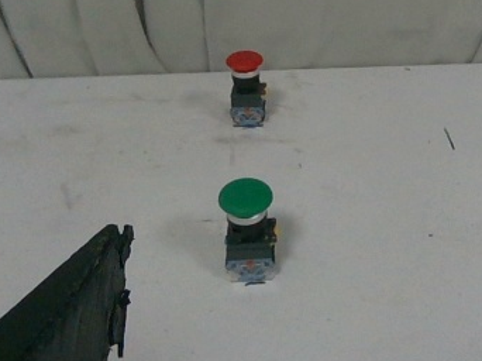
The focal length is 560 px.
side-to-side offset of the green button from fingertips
Seen from the wrist camera, the green button is offset from the fingertips by 1.4 inches to the left.
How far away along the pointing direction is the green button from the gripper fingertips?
The along-axis distance from the fingertips to the green button works out to 9.1 inches.
